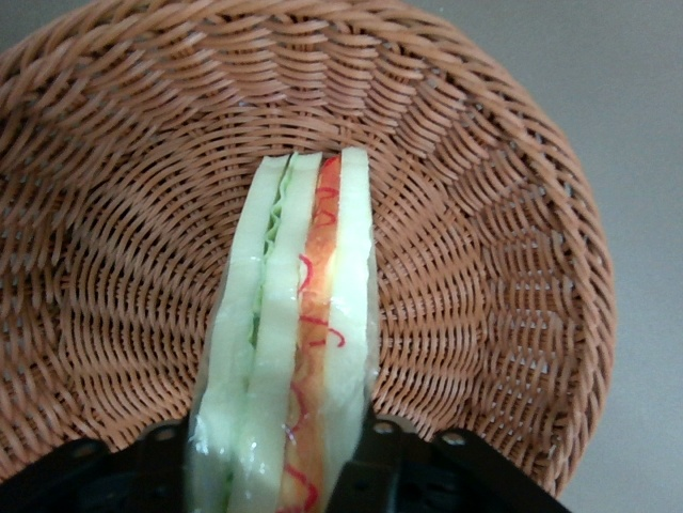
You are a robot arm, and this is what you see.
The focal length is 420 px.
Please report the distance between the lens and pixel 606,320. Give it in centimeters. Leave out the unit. 17.6
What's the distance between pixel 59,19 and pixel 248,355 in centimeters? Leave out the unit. 13.1
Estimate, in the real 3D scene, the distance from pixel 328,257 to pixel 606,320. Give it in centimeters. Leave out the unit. 12.5
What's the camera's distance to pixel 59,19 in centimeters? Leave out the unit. 14.1
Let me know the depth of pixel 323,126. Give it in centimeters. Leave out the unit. 19.1
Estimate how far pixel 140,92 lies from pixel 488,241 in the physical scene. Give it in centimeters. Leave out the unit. 17.0
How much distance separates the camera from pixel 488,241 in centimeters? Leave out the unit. 20.6
